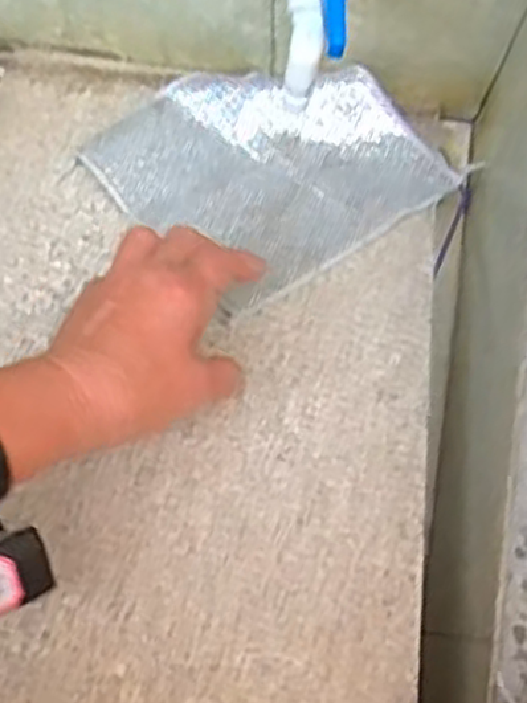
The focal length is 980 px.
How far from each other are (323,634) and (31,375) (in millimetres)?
187

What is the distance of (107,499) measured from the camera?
500 mm

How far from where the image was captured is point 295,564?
1.594 ft

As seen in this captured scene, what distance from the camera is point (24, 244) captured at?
1.988ft

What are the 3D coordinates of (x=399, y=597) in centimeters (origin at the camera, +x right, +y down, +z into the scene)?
(6.7, 12.1, 47.7)

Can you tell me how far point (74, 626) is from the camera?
459 millimetres

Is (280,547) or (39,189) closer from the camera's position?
(280,547)

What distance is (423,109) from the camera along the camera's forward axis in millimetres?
714

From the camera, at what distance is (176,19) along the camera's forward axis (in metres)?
0.667

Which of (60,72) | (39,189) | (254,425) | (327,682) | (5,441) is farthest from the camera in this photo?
(60,72)

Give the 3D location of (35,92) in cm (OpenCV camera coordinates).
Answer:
(-16.1, -18.3, 69.5)

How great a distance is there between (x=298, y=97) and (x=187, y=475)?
21.3 cm

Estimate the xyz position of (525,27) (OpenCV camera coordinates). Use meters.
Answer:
(0.167, -0.207, 0.632)

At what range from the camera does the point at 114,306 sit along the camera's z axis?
45.0cm

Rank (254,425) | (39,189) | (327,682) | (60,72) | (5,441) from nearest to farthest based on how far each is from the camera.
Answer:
(5,441)
(327,682)
(254,425)
(39,189)
(60,72)

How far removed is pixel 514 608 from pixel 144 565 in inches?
7.08

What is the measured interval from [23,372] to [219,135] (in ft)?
1.027

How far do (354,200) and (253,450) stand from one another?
8.04 inches

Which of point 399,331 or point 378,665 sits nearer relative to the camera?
point 378,665

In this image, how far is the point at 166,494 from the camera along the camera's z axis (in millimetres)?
505

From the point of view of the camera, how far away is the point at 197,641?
1.499 ft

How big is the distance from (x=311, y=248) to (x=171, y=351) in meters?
0.199

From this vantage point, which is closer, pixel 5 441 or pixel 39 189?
pixel 5 441
